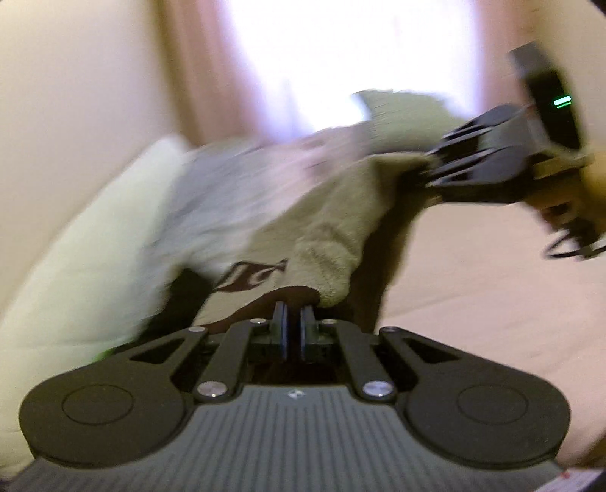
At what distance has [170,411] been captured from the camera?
2.02 inches

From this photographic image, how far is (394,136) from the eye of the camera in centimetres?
78.3

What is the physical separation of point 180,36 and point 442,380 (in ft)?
6.391

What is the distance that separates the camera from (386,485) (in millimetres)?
35

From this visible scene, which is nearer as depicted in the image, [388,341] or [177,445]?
[177,445]

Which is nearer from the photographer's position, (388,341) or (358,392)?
(358,392)

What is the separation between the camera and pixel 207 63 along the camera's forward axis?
4.500ft

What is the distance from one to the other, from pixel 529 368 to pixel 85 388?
603 mm

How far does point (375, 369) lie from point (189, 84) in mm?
1884

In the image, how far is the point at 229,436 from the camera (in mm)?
48

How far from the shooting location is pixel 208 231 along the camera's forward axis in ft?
2.706

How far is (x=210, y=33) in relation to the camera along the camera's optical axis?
4.112 ft

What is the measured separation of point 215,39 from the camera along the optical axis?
128.4cm

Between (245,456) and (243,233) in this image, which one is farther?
(243,233)

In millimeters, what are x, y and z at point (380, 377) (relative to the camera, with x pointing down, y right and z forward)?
(33, 21, 68)

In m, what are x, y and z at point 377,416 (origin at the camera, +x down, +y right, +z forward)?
(0.036, 0.017, 0.054)

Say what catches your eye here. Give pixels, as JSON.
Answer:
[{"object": "beige knitted sweater", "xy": [330, 235]}, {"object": "pale pink bed sheet", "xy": [474, 288]}]
